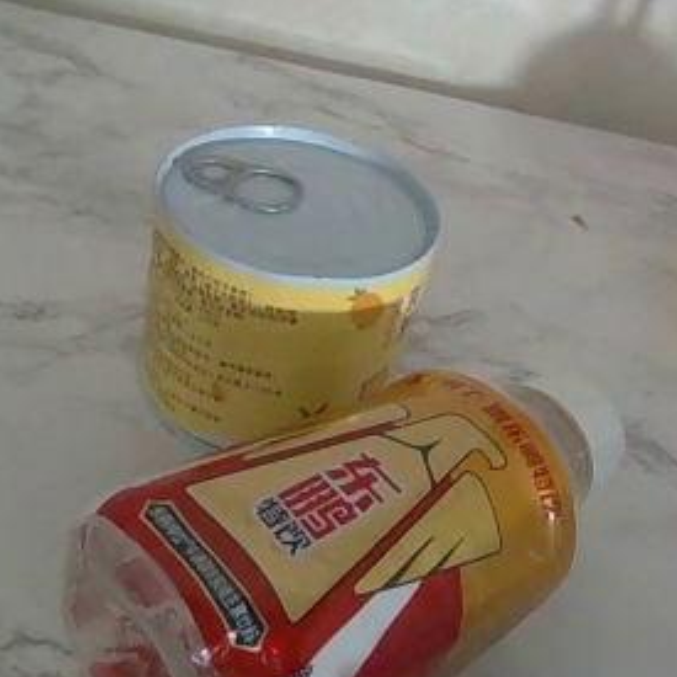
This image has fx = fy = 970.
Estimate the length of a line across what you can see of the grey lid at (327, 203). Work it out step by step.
Actual span: about 7.4 cm
Opposite edges: (157, 196), (435, 209)
Span in the image = sqrt((435 - 157)^2 + (209 - 196)^2) = 278 px
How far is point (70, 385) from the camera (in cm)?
27.2
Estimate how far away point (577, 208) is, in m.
0.395
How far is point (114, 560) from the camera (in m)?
0.168
